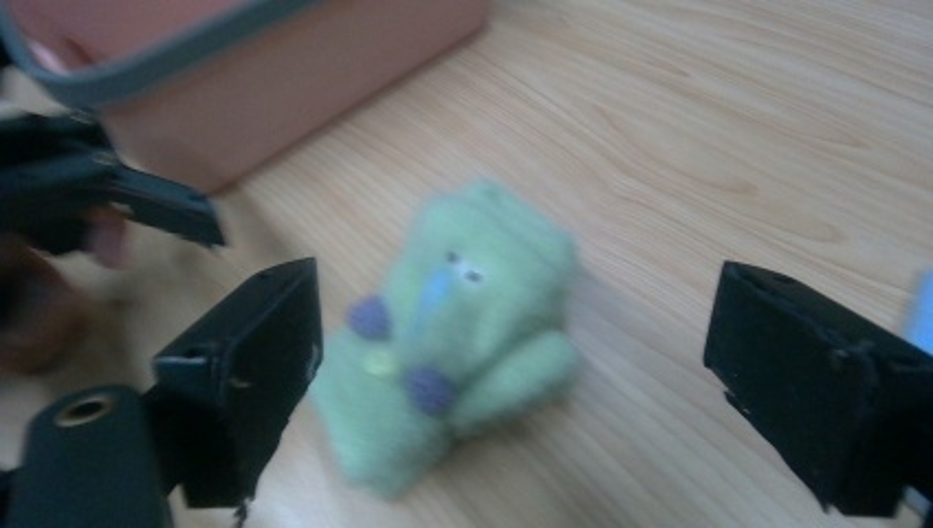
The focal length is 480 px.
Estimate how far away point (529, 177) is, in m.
0.257
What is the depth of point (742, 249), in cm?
21.8
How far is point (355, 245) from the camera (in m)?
0.245
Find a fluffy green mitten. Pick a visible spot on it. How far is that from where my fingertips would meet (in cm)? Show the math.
Where the fingertips would meet: pixel (503, 291), depth ~ 11.2 cm
Fluffy green mitten: pixel (452, 353), depth ~ 16.3 cm
Ahead = object depth - fingertip depth = 16.3 - 11.2 = 5.1 cm
Right of the fingertips ~ -1.3 cm
Down from the fingertips ~ 2.4 cm
Total distance = sqrt(ahead**2 + right**2 + down**2) = sqrt(5.1**2 + (-1.3)**2 + 2.4**2) = 5.8 cm
